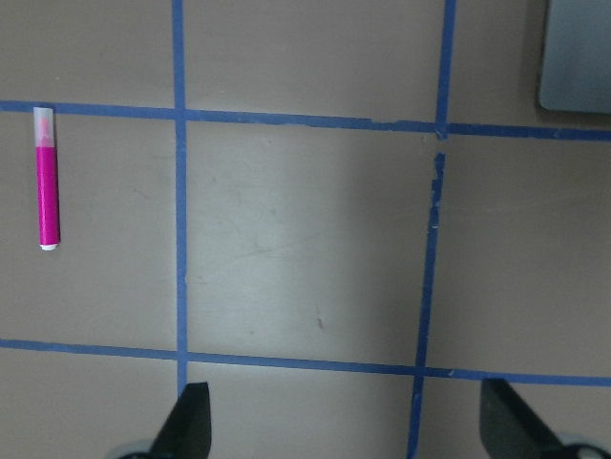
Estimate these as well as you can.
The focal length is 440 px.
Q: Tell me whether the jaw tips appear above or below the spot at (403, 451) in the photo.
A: Above.
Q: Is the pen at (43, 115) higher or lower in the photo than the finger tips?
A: Higher.
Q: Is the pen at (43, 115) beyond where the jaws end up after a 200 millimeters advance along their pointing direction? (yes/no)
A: Yes.
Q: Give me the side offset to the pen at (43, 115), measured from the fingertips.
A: Left 10.1 inches.
